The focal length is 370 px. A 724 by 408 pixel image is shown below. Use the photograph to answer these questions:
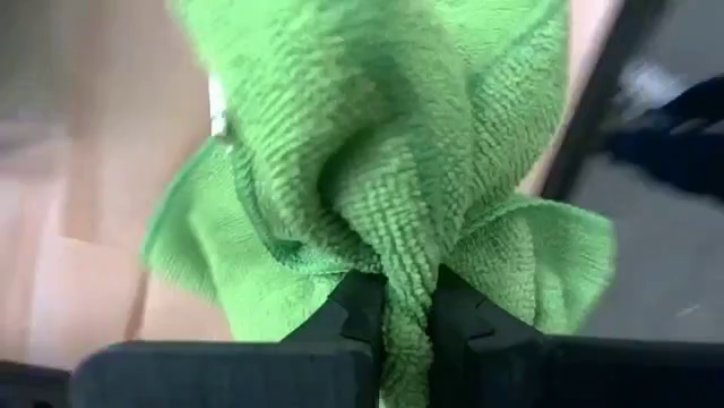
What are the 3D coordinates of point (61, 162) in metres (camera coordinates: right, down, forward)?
(-0.141, -0.021, 0.169)

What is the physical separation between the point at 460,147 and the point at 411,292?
0.035m

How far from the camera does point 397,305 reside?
0.081 metres

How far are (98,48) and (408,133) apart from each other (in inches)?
6.03

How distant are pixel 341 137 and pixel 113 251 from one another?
16.2 cm

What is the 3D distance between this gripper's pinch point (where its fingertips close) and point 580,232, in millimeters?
74

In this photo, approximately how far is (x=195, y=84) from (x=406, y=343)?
5.77 inches

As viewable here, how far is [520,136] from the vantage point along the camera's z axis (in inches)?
3.87

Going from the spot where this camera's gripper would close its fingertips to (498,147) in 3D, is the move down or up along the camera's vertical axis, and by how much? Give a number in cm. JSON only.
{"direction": "up", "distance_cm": 3.4}

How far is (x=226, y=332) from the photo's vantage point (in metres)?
0.201

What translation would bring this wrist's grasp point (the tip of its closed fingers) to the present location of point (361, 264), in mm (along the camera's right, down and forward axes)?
(-11, -5, -18)

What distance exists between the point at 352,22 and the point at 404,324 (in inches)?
2.66

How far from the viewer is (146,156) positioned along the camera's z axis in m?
0.171

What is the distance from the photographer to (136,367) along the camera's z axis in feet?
0.113

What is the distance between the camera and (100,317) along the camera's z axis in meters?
0.195

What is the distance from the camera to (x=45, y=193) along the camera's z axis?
0.173 meters

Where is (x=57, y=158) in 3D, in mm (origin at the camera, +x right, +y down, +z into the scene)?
(-143, -23, 168)

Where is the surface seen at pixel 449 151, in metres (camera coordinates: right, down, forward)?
(0.020, -0.013, 0.084)

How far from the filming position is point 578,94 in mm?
179

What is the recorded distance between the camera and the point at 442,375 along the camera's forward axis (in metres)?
0.075

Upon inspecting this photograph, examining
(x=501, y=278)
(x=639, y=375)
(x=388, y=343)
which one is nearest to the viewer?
(x=639, y=375)

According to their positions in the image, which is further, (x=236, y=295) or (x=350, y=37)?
(x=236, y=295)

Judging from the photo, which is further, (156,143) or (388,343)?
(156,143)

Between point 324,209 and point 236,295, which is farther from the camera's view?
point 236,295

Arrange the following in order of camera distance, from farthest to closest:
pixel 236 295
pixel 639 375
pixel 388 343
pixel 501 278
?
pixel 236 295
pixel 501 278
pixel 388 343
pixel 639 375

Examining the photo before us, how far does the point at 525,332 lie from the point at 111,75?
0.614 ft

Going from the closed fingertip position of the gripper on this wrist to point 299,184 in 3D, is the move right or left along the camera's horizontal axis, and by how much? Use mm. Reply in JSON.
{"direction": "left", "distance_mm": 25}
